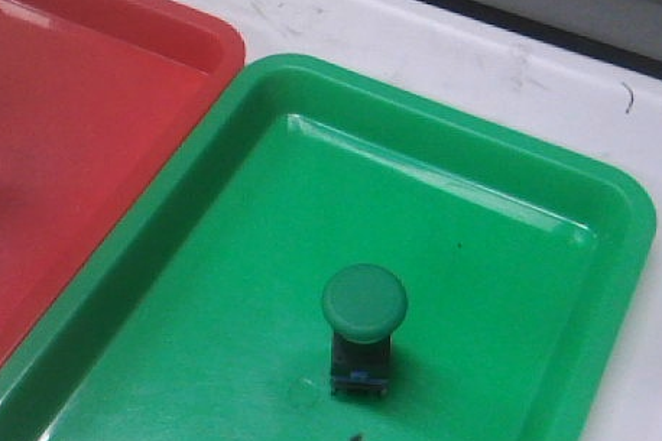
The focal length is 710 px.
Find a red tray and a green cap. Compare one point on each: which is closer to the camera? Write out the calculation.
Red tray: pixel (51, 104), depth ≈ 46.6 cm
Green cap: pixel (366, 297), depth ≈ 31.3 cm
Depths: 31.3 < 46.6
Answer: green cap
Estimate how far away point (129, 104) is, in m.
0.467
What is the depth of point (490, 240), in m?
0.417
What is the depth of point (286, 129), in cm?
45.9
